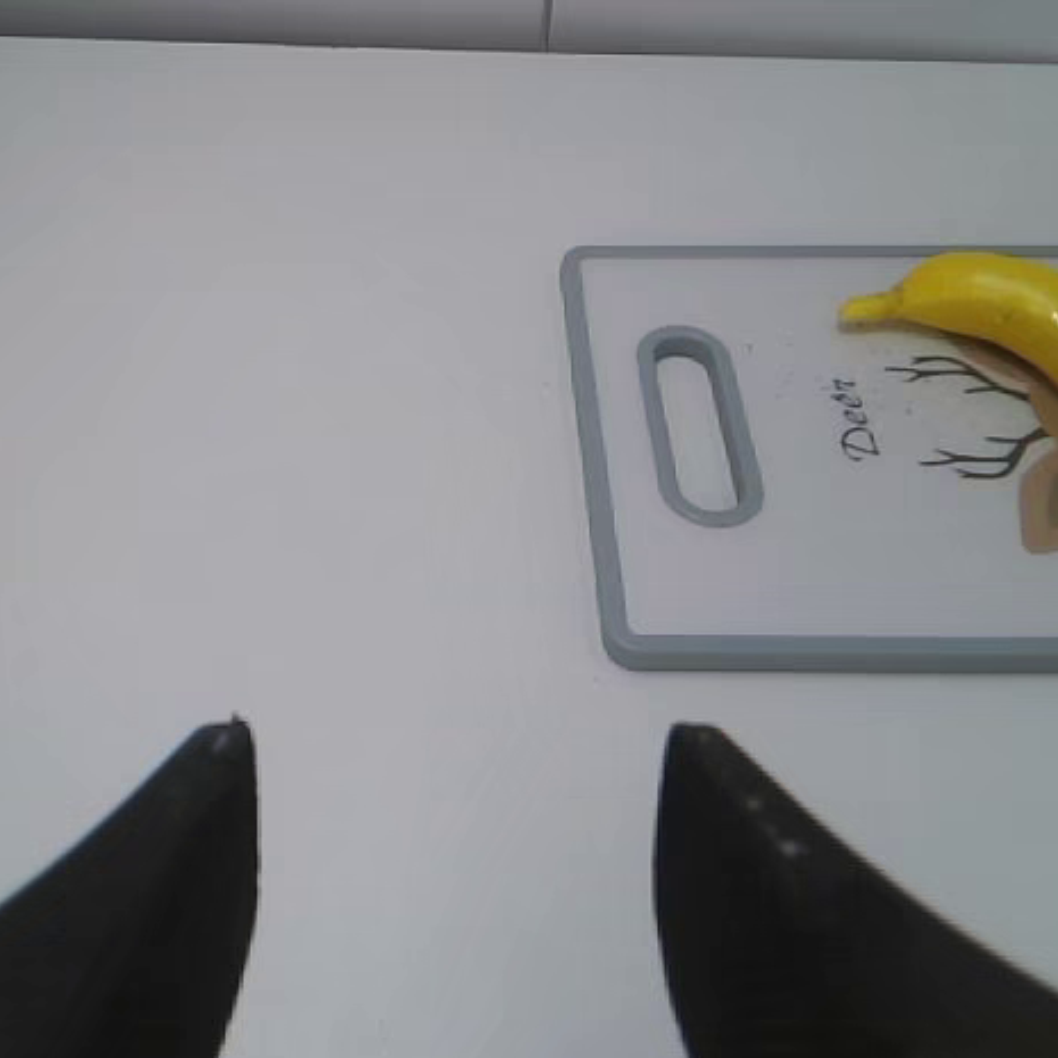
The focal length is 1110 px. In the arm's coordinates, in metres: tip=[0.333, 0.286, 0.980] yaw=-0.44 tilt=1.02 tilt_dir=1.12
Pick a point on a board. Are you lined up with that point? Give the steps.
Board: at (613, 456)
Spot straight below the gripper: below the picture
Offset right in the picture ≈ 0.073 m
Offset up in the picture ≈ 0.247 m
Picture right, in the arm's axes = (cos(yaw), sin(yaw)) = (cos(-0.44), sin(-0.44)) = (0.905, -0.426)
Picture up, in the arm's axes = (-sin(yaw), cos(yaw)) = (0.426, 0.905)
Move = offset right * picture right + offset up * picture up = 0.073 * (0.905, -0.426) + 0.247 * (0.426, 0.905) = (0.171, 0.192) m
Target = tip + move = (0.333, 0.286) + (0.171, 0.192) = (0.504, 0.478) m
Distance to move = sqrt(0.171^2 + 0.192^2) = 0.257 m
Lined up (within 0.02 m)? 0.257 >= 0.02, so no
